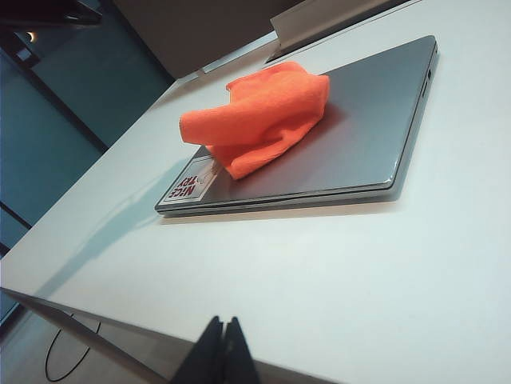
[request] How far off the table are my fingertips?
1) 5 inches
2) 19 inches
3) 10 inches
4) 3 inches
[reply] 1) 5 inches
